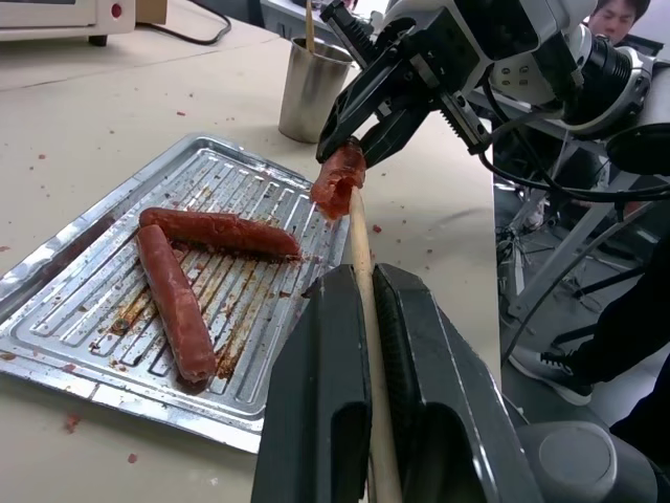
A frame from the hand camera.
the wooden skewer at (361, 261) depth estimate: 0.107m
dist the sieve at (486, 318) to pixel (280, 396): Not found
